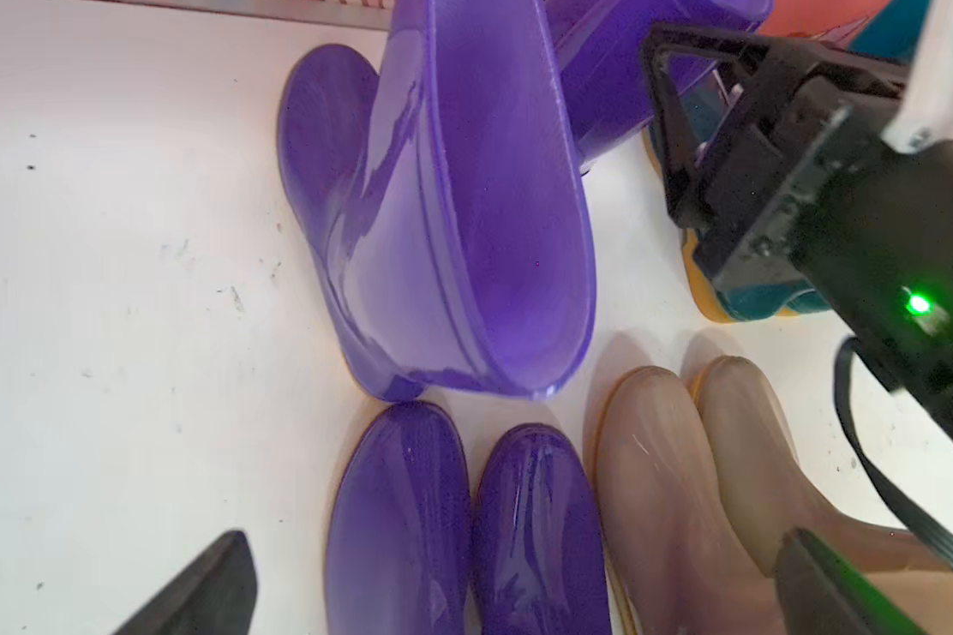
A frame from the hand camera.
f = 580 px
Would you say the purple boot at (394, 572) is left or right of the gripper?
left
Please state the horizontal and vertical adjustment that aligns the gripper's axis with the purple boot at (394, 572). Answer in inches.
2.5 in to the left, 7.7 in down
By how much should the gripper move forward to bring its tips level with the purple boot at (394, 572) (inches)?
approximately 5.3 in
